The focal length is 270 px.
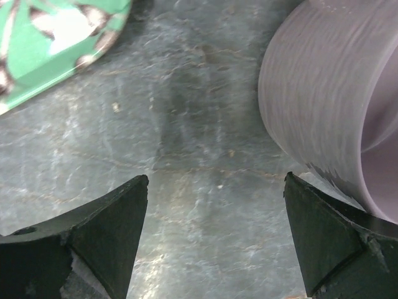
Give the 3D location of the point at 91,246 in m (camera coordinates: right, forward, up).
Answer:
(-0.033, 0.085, -0.030)

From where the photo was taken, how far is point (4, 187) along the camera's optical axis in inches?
6.54

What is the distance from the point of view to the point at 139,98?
0.499 feet

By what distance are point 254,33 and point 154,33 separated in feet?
0.174

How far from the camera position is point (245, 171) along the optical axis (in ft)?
0.564

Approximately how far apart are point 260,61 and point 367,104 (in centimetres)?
8.3

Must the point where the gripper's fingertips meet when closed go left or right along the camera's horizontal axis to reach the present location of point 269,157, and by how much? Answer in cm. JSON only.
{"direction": "right", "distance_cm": 3.6}

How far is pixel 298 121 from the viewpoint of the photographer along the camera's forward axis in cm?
10.9

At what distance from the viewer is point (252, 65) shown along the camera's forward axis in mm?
149

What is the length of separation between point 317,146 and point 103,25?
113 millimetres

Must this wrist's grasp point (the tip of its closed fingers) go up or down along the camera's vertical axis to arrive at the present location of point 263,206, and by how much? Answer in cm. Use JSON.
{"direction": "down", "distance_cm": 2.2}

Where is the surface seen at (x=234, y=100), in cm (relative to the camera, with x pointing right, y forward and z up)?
(2.1, 15.5, 2.8)

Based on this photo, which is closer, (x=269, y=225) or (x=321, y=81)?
(x=321, y=81)

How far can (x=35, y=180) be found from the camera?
0.544 ft

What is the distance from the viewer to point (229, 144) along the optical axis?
16.5 centimetres

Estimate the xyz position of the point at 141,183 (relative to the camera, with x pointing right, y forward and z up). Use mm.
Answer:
(-29, 136, -17)

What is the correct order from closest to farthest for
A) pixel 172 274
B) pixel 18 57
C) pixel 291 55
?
pixel 291 55, pixel 18 57, pixel 172 274

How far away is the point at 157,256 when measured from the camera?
19.1 centimetres

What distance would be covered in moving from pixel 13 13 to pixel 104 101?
2.14 inches

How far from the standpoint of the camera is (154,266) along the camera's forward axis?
7.66 inches

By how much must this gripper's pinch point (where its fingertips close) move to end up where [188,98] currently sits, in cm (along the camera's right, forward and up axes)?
(-1.6, 0.4, 4.6)

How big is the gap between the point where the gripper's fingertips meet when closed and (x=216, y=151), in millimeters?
23

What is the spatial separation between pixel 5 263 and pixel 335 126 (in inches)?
3.71

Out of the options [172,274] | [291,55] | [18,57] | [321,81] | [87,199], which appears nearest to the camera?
[321,81]

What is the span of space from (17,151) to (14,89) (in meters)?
0.040

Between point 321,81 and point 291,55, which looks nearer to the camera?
point 321,81
